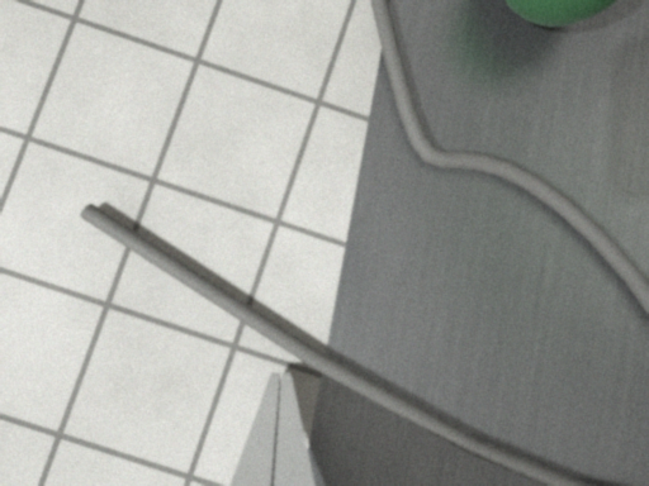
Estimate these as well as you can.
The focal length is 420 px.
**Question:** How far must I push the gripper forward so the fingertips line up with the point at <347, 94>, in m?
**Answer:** About 0.063 metres along the axis.

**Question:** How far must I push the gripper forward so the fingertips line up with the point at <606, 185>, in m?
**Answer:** About 0.043 metres along the axis.

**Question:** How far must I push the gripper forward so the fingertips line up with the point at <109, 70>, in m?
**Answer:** About 0.067 metres along the axis.

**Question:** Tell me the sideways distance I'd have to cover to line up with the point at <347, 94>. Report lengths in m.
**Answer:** From here, 0.022 metres right.

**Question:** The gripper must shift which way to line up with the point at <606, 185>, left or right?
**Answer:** For the point at <606, 185>, it's right.

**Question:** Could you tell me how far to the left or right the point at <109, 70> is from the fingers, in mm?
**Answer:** About 53 millimetres left, I think.

